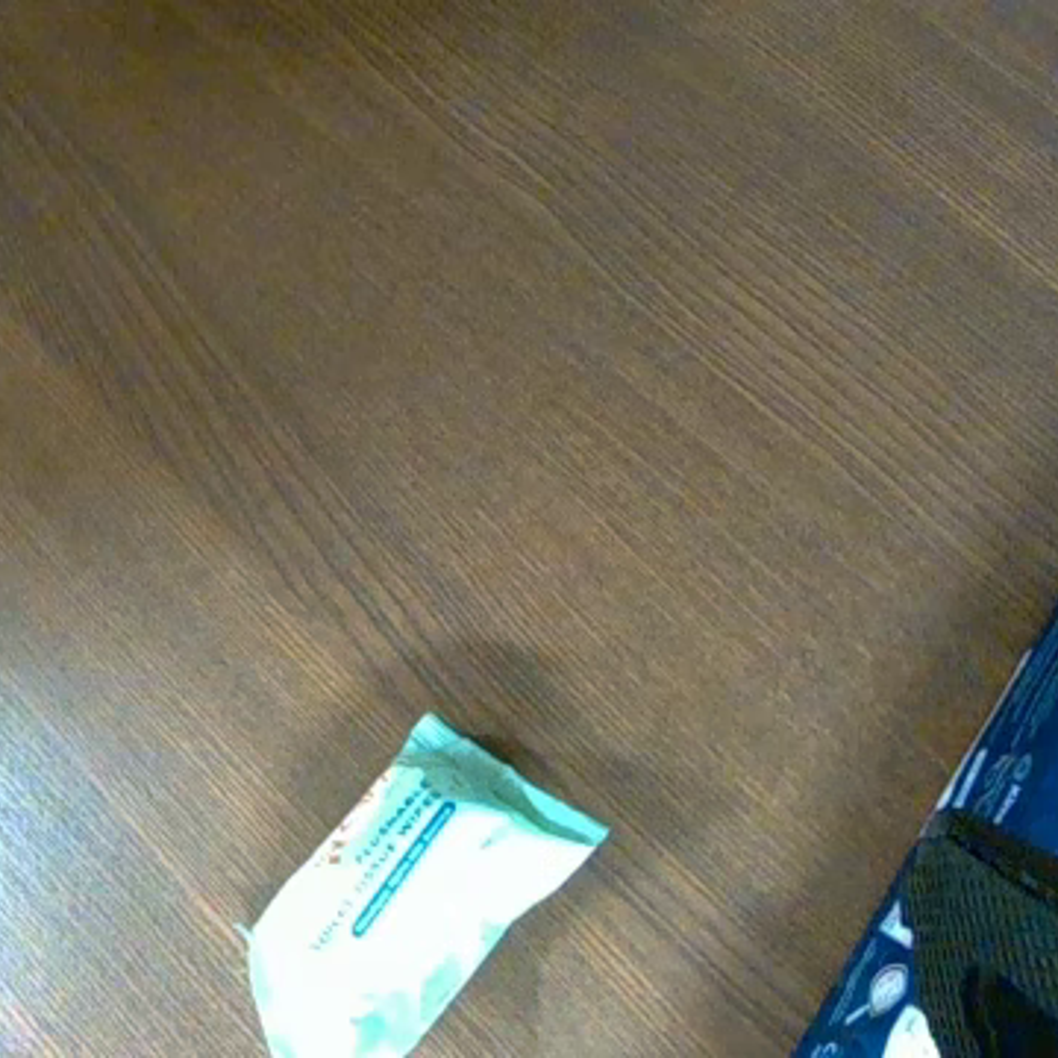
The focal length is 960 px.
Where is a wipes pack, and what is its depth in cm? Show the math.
Position in the image: (454, 847)
Edges: (322, 843), (474, 969)
Span in the image = √((474 - 322)² + (969 - 843)²) = 197 px
True span ≈ 6.1 cm
Depth = focal length · true span / span in the image = 960 · 6.1 / 197 = 29.7 cm
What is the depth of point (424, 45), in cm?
39.9
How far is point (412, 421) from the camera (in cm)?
36.5
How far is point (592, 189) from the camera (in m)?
0.377
